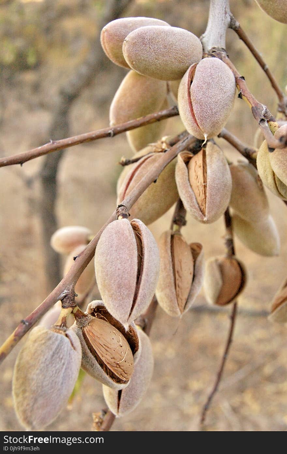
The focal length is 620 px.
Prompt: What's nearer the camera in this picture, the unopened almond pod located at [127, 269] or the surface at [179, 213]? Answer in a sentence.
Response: The unopened almond pod located at [127, 269] is closer to the camera.

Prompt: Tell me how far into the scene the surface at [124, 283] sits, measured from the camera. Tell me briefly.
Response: Roughly 213 millimetres from the viewpoint.

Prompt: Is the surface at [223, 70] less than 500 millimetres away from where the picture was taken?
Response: Yes.

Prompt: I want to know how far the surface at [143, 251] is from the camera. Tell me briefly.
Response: Depth: 218 millimetres.

